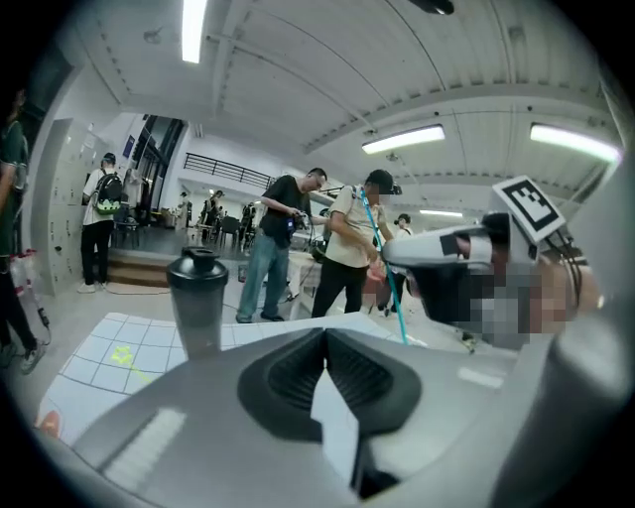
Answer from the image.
<question>Work out how far the surface at x=327, y=294 is from the camera's viewpoint.
A: 125 cm
B: 667 cm
C: 382 cm
D: 218 cm</question>
<answer>A</answer>
<question>How far back from the lens is the surface at x=191, y=325?
A: 10 cm
B: 17 cm</question>
<answer>B</answer>
<question>Is the surface at x=447, y=269 less than 6 cm away from where the picture was taken?
A: No
B: Yes</question>
<answer>A</answer>
<question>Distance of the surface at x=312, y=279 from the lens?
A: 292 cm
B: 139 cm</question>
<answer>B</answer>
<question>please estimate depth for the surface at x=302, y=201
A: 263 cm
B: 484 cm
C: 143 cm
D: 890 cm</question>
<answer>C</answer>
<question>Judging from the image, how far is the surface at x=327, y=294 from the surface at x=302, y=201?
A: 91 cm
B: 150 cm</question>
<answer>A</answer>
